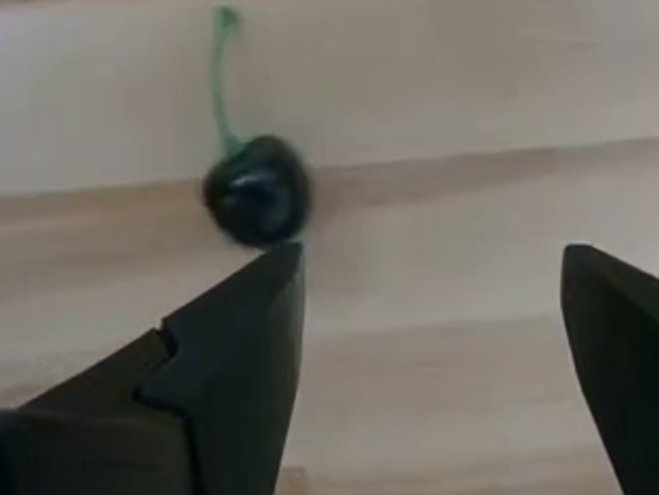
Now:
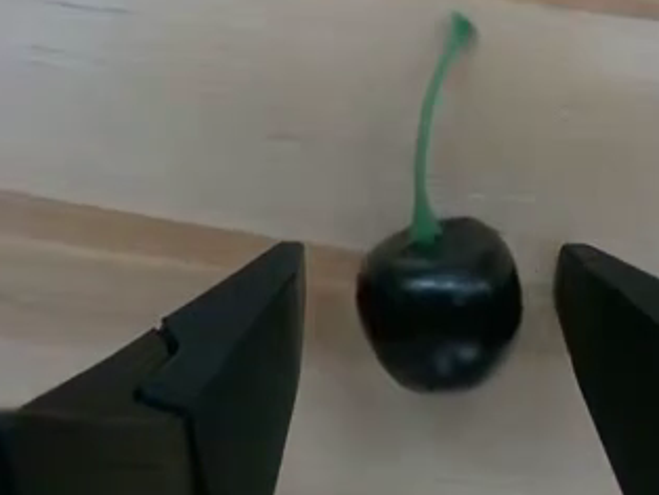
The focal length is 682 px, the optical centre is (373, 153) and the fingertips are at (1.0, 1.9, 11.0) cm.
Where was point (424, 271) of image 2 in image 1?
[238, 174]
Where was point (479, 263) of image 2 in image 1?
[270, 159]
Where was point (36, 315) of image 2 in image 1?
[2, 281]
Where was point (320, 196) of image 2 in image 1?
[163, 145]
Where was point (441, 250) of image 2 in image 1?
[246, 159]
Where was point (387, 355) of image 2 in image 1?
[231, 232]
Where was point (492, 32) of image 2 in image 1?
[247, 13]
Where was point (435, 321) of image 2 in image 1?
[258, 206]
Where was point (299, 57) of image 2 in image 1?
[126, 60]
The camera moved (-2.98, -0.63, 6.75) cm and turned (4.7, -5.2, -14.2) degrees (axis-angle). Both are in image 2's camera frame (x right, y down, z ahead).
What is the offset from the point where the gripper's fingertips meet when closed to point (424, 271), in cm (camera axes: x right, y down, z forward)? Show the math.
Same point in image 1: (238, 174)
Lens distortion: small
Without the rotation = (238, 174) rotated by (-4.7, 5.2, 14.2) degrees = (292, 203)
Parallax in x = 292 − 424 = -132 px
Pixels from centre = 292 − 373 = -81 px
Depth = (focal length × move right − pixels from centre × move ahead) / parallax = (682 × (-2.98) − (-81) × 6.75) / (-132) = (-2032.36 − (-546.75)) / (-132) = -1485.61 / (-132) = 11.3 cm
Right of the camera = (x − centre x) × depth / focal length = (424 − 373) × 11.3 / 682 = 0.8 cm
Down from the camera = (y − centre y) × depth / focal length = (271 − 153) × 11.3 / 682 = 2.0 cm
From the fingertips = (right, down, depth) − fingertips = (0.8, 2.0, 11.3) − (1.0, 1.9, 11.0) = (-0.2, 0.1, 0.3) cm
Is that point where the fingertips would close? yes
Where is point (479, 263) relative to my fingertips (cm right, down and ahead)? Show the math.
Same point in image 1: (270, 159)
Lens distortion: small
Without the rotation = (270, 159) rotated by (-4.7, 5.2, 14.2) degrees = (327, 197)
Parallax in x = 327 − 479 = -152 px
Pixels from centre = 327 − 373 = -46 px
Depth = (focal length × move right − pixels from centre × move ahead) / parallax = (682 × (-2.98) − (-46) × 6.75) / (-152) = (-2032.36 − (-310.5)) / (-152) = -1721.86 / (-152) = 11.3 cm
Right of the camera = (x − centre x) × depth / focal length = (479 − 373) × 11.3 / 682 = 1.8 cm
Down from the camera = (y − centre y) × depth / focal length = (263 − 153) × 11.3 / 682 = 1.8 cm
From the fingertips = (right, down, depth) − fingertips = (1.8, 1.8, 11.3) − (1.0, 1.9, 11.0) = (0.8, -0.1, 0.3) cm
Is that point where the fingertips would close? yes
